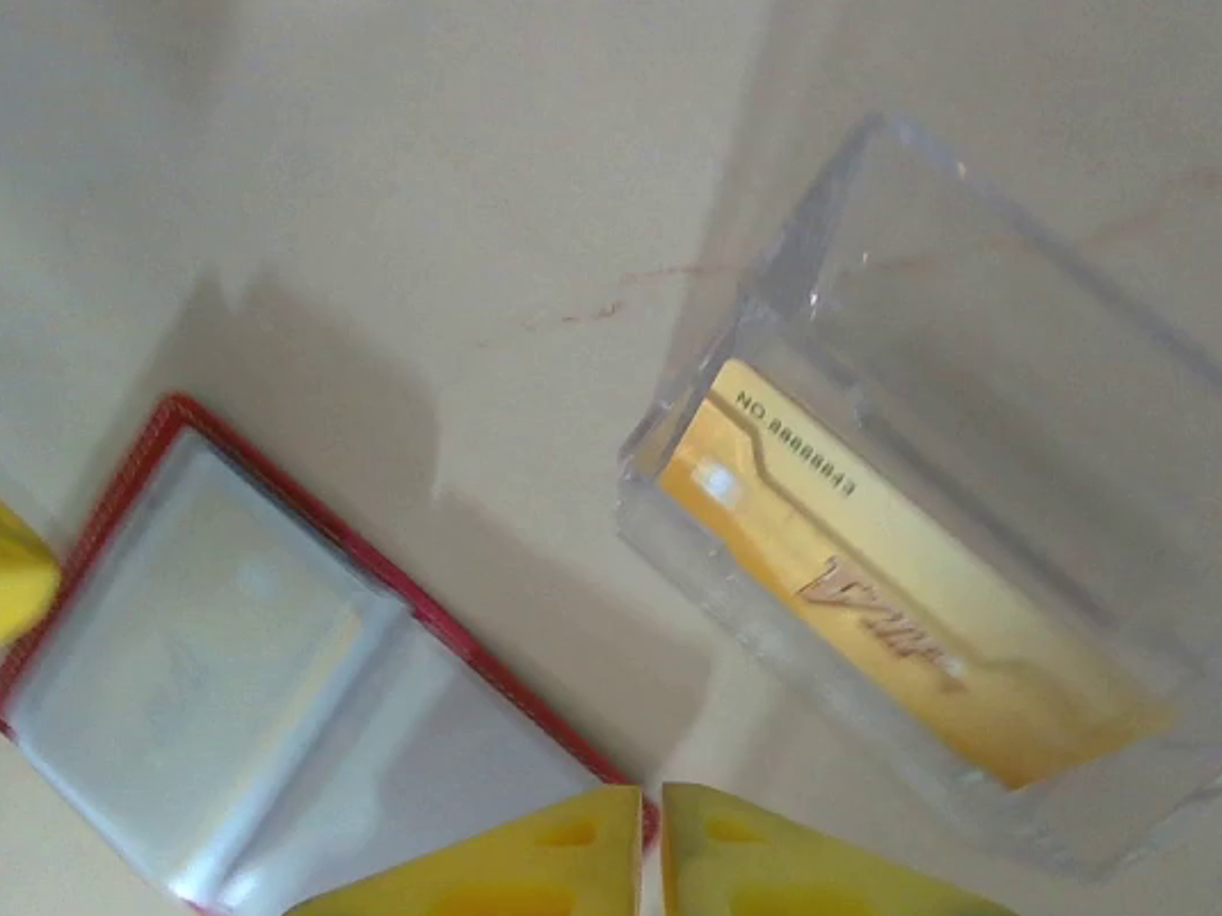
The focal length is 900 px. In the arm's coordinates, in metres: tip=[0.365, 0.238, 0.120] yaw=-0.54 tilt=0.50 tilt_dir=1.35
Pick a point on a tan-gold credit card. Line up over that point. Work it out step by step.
Tan-gold credit card: at (919, 624)
Where the gripper would land: (729, 668)
Offset right in the image ~ 0.034 m
Offset up in the image ~ 0.015 m
Image right, in the arm's axes = (cos(yaw), sin(yaw)) = (cos(-0.54), sin(-0.54)) = (0.858, -0.514)
Image up, in the arm's axes = (-sin(yaw), cos(yaw)) = (0.514, 0.858)
Move = offset right * image right + offset up * image up = 0.034 * (0.858, -0.514) + 0.015 * (0.514, 0.858) = (0.037, -0.005) m
Target = tip + move = (0.365, 0.238) + (0.037, -0.005) = (0.402, 0.233) m
Distance to move = sqrt(0.037**2 + (-0.005)**2) = 0.037 m
Lined up already (within 0.02 m)? 0.037 >= 0.02, so no
